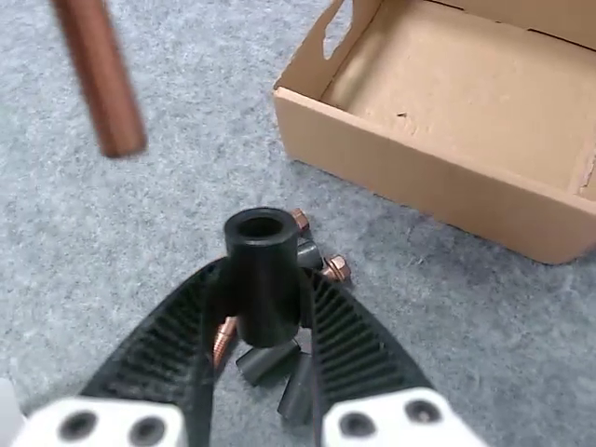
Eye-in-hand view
The estimated depth of point column 174, row 40 from the camera is 34 centimeters.
The estimated depth of point column 194, row 320 from the camera is 10 centimeters.
The estimated depth of point column 402, row 377 from the camera is 9 centimeters.
The estimated depth of point column 229, row 122 from the camera is 30 centimeters.
